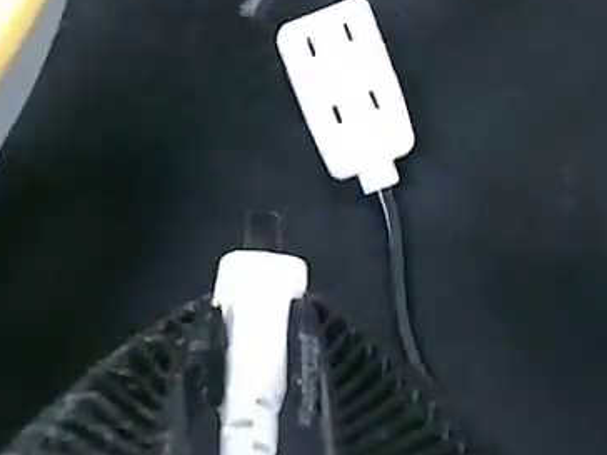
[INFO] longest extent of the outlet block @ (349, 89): 5.6cm
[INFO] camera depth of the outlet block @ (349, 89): 22.3cm
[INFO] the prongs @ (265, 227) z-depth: 14.9cm
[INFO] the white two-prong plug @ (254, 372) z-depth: 12.8cm
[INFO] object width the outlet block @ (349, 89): 2.9cm
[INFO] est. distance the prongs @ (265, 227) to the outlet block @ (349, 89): 8.7cm
